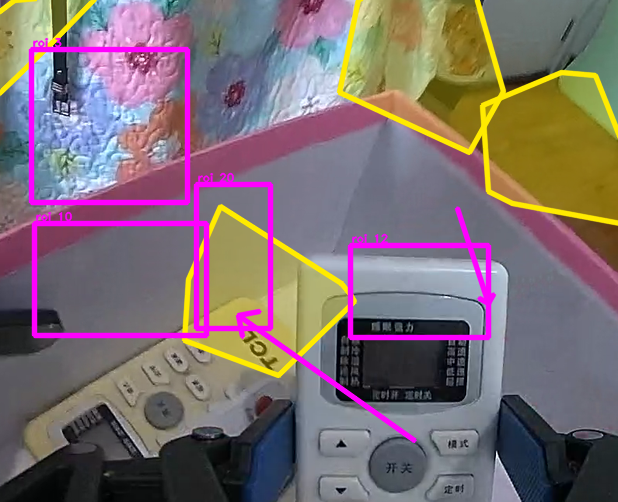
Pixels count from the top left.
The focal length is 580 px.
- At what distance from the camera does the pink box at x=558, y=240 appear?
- 19.2 centimeters
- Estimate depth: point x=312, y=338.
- 12.2 centimeters
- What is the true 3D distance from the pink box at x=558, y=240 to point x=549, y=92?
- 212.8 centimeters
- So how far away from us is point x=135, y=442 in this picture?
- 20.8 centimeters
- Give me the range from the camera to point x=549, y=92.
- 205.1 centimeters
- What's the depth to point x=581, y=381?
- 20.0 centimeters
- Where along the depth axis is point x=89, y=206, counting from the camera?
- 15.6 centimeters
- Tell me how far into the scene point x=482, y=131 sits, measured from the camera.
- 174.8 centimeters
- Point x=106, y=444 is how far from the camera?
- 20.6 centimeters
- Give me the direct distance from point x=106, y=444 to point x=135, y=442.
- 1.2 centimeters
